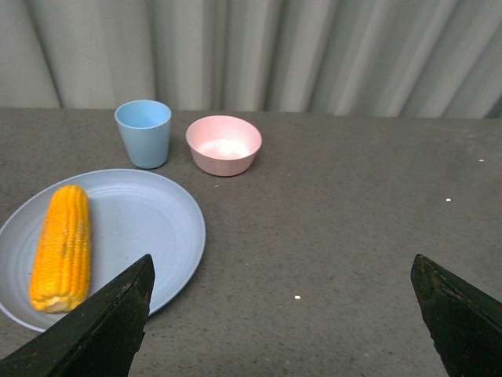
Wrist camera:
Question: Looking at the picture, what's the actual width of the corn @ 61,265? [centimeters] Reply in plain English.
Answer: The real width of the corn @ 61,265 is roughly 5.0 centimeters.

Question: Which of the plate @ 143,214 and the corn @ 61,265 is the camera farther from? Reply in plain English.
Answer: Of the plate @ 143,214 and the corn @ 61,265, the camera is farther from the plate.

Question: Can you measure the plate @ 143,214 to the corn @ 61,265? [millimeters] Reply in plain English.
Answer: Straight-line distance, the plate @ 143,214 to the corn @ 61,265: 128 millimeters.

